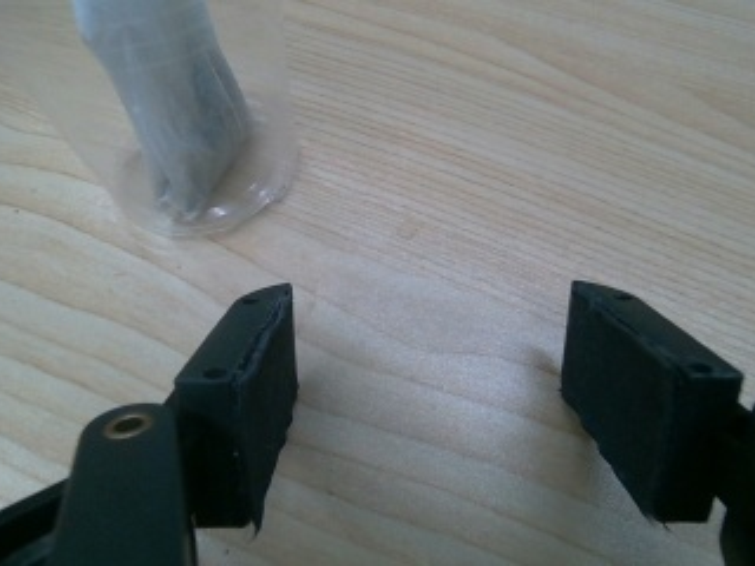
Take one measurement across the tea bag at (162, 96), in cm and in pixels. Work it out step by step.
True size ≈ 2.4 cm
Edge pixels: (128, 112), (227, 67)
Size in pixels = √((227 − 128)² + (112 − 67)²) = 109 px
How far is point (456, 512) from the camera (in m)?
0.094
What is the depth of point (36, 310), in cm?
11.6
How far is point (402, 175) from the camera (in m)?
0.138
